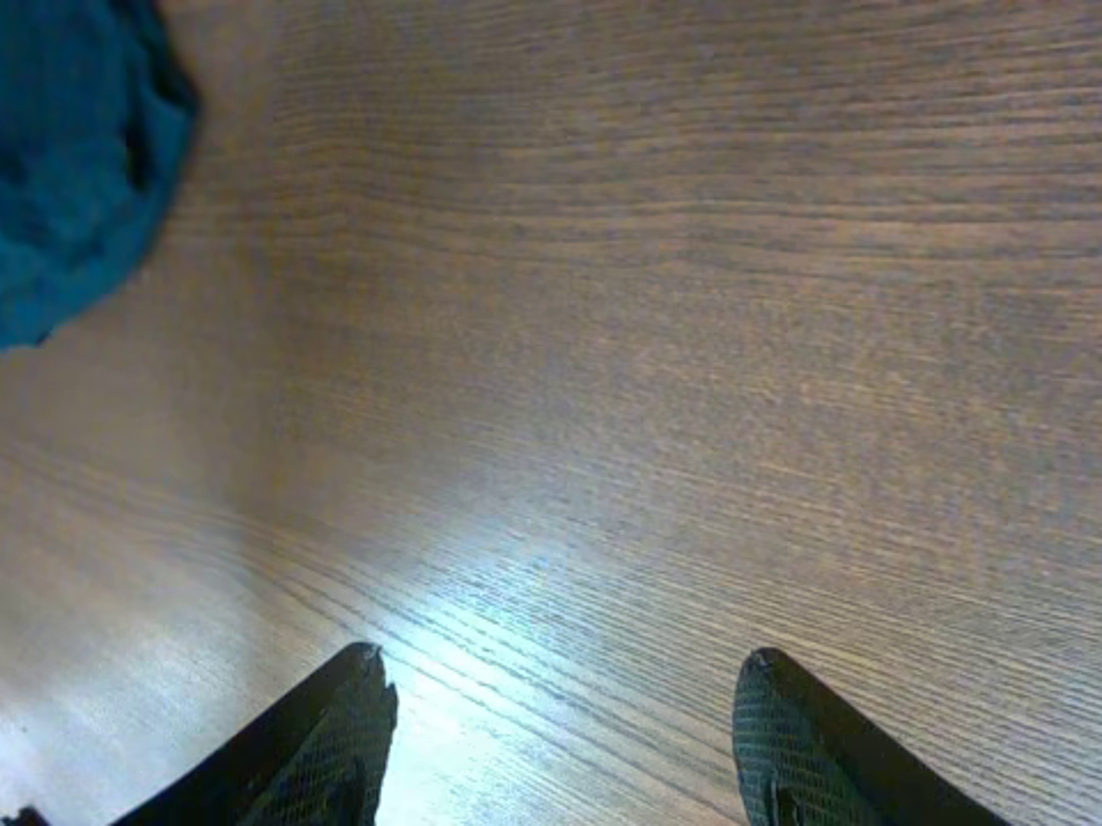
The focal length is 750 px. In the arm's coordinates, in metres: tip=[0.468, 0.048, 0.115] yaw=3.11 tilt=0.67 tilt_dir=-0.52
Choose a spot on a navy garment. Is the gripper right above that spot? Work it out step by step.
Navy garment: pixel (12, 102)
Where the gripper would land: (832, 492)
Gap right in the image ≈ -0.401 m
Gap up in the image ≈ 0.151 m
Image right, in the arm's axes = (cos(yaw), sin(yaw)) = (cos(3.11), sin(3.11)) = (-1.000, 0.032)
Image up, in the arm's axes = (-sin(yaw), cos(yaw)) = (-0.032, -1.000)
Move = gap right · image right + gap up · image up = -0.401 · (-1.000, 0.032) + 0.151 · (-0.032, -1.000) = (0.396, -0.164) m
Target = tip + move = (0.468, 0.048) + (0.396, -0.164) = (0.864, -0.116) m
Length of the move = √(0.396² + (-0.164)²) = 0.429 m
Lined up (within 0.02 m)? 0.429 ≥ 0.02, so no
